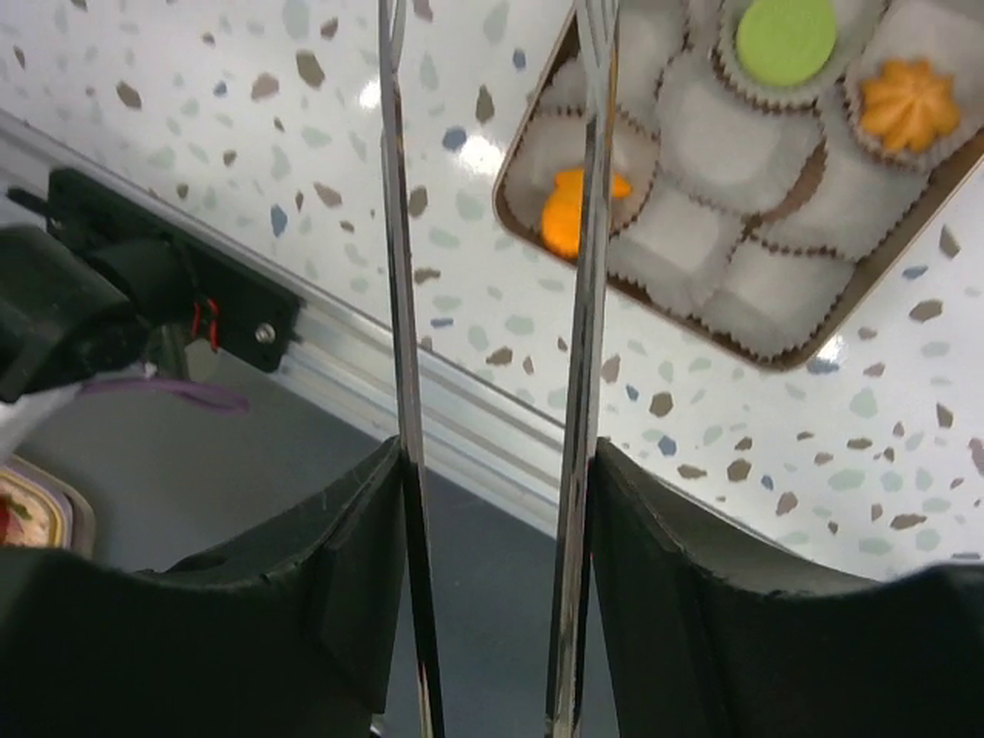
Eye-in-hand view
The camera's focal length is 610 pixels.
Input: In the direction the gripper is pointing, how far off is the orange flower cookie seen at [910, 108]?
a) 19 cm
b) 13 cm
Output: a
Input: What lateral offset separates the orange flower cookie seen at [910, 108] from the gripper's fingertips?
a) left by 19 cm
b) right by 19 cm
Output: b
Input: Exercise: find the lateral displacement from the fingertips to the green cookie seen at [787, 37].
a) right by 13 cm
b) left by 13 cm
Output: a
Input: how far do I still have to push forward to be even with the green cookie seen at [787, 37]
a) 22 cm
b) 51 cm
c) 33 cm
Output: a
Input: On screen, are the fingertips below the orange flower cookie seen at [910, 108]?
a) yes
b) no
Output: a
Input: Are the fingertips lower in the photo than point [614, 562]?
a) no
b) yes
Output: a
